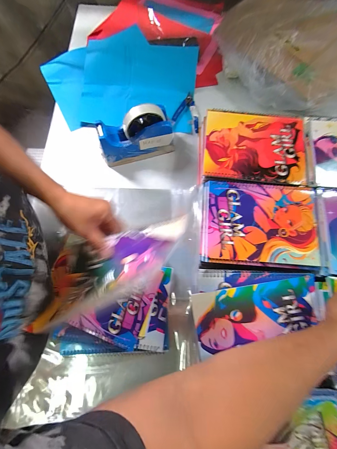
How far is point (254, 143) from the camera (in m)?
0.404
